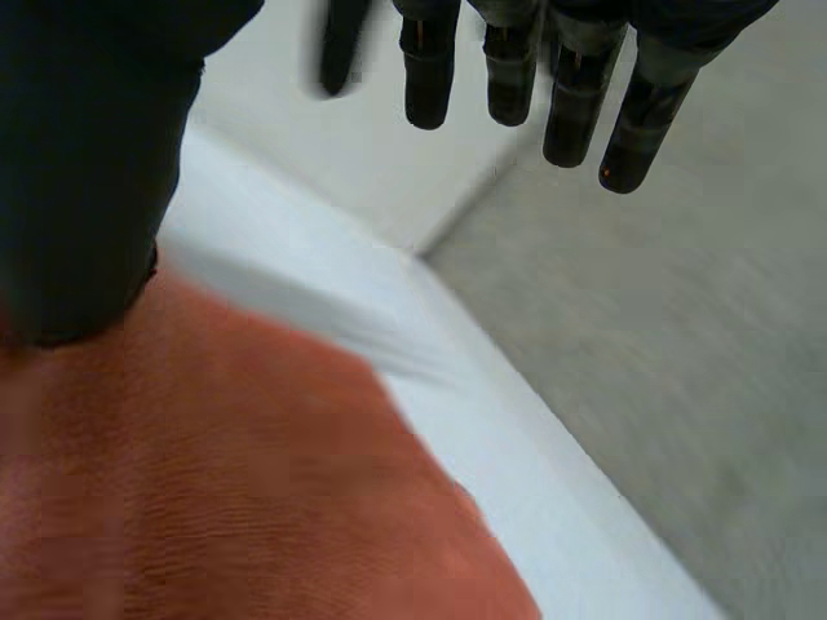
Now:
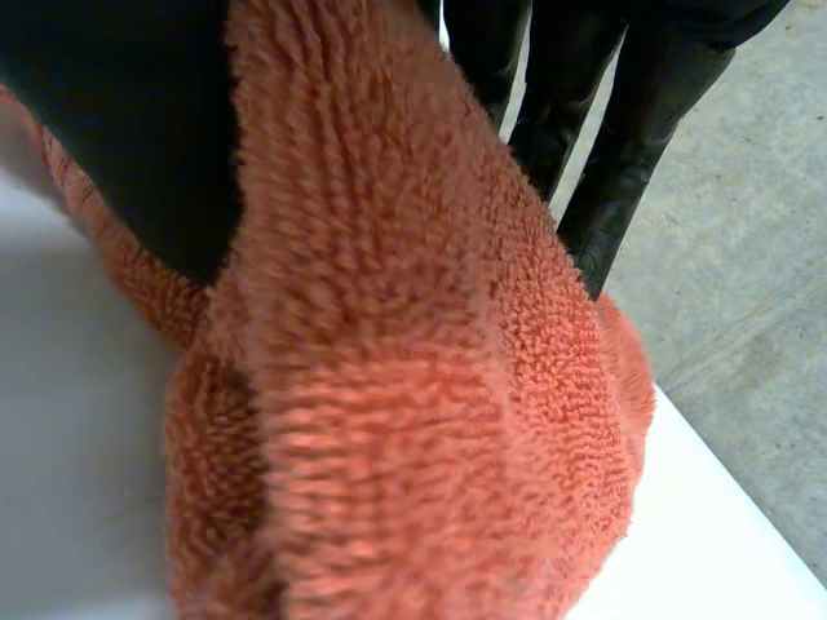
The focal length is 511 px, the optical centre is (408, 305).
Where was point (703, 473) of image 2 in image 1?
out of view
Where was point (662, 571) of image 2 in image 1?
out of view
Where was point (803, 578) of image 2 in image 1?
out of view
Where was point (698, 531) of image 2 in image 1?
out of view
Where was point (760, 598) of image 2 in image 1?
out of view
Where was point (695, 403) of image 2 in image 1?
[683, 551]
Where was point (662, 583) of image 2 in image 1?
out of view
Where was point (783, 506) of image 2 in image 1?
out of view
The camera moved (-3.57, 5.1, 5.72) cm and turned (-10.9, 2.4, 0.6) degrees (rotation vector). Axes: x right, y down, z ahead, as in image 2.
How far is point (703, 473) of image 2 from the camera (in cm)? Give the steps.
Match in image 1: out of view, so can't triangulate
Depth by eye ≈ 42.7 cm
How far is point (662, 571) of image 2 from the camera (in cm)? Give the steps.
Match in image 1: out of view, so can't triangulate
Depth by eye ≈ 21.2 cm
